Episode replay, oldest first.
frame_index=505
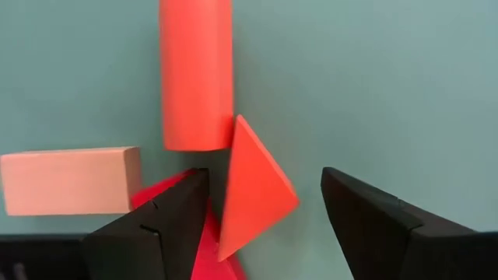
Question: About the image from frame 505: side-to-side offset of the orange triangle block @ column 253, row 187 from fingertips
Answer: Left: 0.3 inches.

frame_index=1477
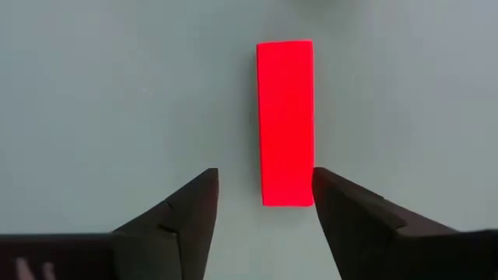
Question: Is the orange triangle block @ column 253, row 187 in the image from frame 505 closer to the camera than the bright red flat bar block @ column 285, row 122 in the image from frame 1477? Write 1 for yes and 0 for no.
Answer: 1

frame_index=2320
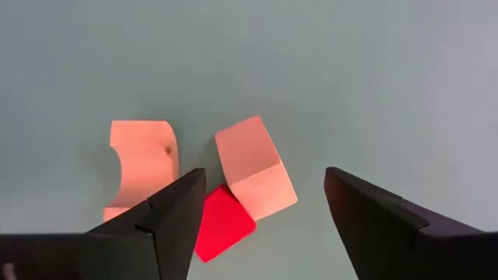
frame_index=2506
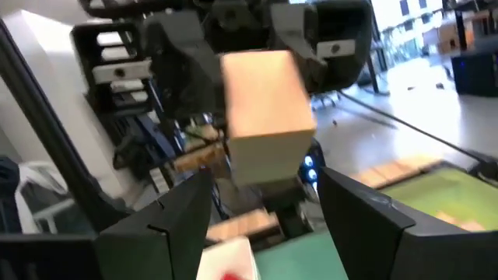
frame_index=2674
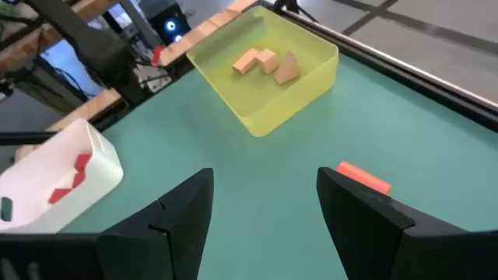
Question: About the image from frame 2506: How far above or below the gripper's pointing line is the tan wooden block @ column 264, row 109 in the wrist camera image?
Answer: Up: 1.3 inches.

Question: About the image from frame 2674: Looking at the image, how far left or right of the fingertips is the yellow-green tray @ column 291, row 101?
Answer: Right: 2.3 inches.

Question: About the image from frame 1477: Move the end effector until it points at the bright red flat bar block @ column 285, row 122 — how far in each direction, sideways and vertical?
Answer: Right: 0.4 inches; up: 0.5 inches.

